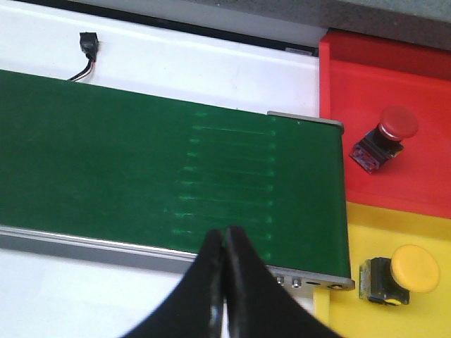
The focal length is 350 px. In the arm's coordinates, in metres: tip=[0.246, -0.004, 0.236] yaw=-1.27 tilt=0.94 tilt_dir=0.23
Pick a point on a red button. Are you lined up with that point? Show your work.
Red button: at (398, 124)
Going straight down, the gripper lands at: (213, 327)
Error right in the picture ≈ 0.183 m
Error up in the picture ≈ 0.182 m
Picture right, in the arm's axes = (cos(yaw), sin(yaw)) = (cos(-1.27), sin(-1.27)) = (0.296, -0.955)
Picture up, in the arm's axes = (-sin(yaw), cos(yaw)) = (0.955, 0.296)
Move = error right × picture right + error up × picture up = 0.183 × (0.296, -0.955) + 0.182 × (0.955, 0.296) = (0.228, -0.121) m
New position = tip + move = (0.246, -0.004) + (0.228, -0.121) = (0.474, -0.125) m
Distance to move = √(0.228² + (-0.121)²) = 0.258 m
Lined up (within 0.02 m)? 0.258 ≥ 0.02, so no
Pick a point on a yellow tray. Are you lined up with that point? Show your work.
Yellow tray: at (379, 230)
Going straight down, the gripper lands at: (213, 327)
Error right in the picture ≈ 0.177 m
Error up in the picture ≈ 0.102 m
Picture right, in the arm's axes = (cos(yaw), sin(yaw)) = (cos(-1.27), sin(-1.27)) = (0.296, -0.955)
Picture up, in the arm's axes = (-sin(yaw), cos(yaw)) = (0.955, 0.296)
Move = error right × picture right + error up × picture up = 0.177 × (0.296, -0.955) + 0.102 × (0.955, 0.296) = (0.150, -0.139) m
New position = tip + move = (0.246, -0.004) + (0.150, -0.139) = (0.396, -0.143) m
Distance to move = √(0.150² + (-0.139)²) = 0.205 m
Lined up (within 0.02 m)? 0.205 ≥ 0.02, so no
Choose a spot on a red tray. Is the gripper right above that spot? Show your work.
Red tray: at (370, 74)
Going straight down, the gripper lands at: (213, 327)
Error right in the picture ≈ 0.221 m
Error up in the picture ≈ 0.329 m
Picture right, in the arm's axes = (cos(yaw), sin(yaw)) = (cos(-1.27), sin(-1.27)) = (0.296, -0.955)
Picture up, in the arm's axes = (-sin(yaw), cos(yaw)) = (0.955, 0.296)
Move = error right × picture right + error up × picture up = 0.221 × (0.296, -0.955) + 0.329 × (0.955, 0.296) = (0.380, -0.114) m
New position = tip + move = (0.246, -0.004) + (0.380, -0.114) = (0.626, -0.118) m
Distance to move = √(0.380² + (-0.114)²) = 0.397 m
Lined up (within 0.02 m)? 0.397 ≥ 0.02, so no
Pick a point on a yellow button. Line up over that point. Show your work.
Yellow button: at (416, 270)
Going straight down, the gripper lands at: (213, 327)
Error right in the picture ≈ 0.159 m
Error up in the picture ≈ 0.040 m
Picture right, in the arm's axes = (cos(yaw), sin(yaw)) = (cos(-1.27), sin(-1.27)) = (0.296, -0.955)
Picture up, in the arm's axes = (-sin(yaw), cos(yaw)) = (0.955, 0.296)
Move = error right × picture right + error up × picture up = 0.159 × (0.296, -0.955) + 0.040 × (0.955, 0.296) = (0.085, -0.140) m
New position = tip + move = (0.246, -0.004) + (0.085, -0.140) = (0.331, -0.144) m
Distance to move = √(0.085² + (-0.140)²) = 0.164 m
Lined up before moving (within 0.02 m)? 0.164 ≥ 0.02, so no
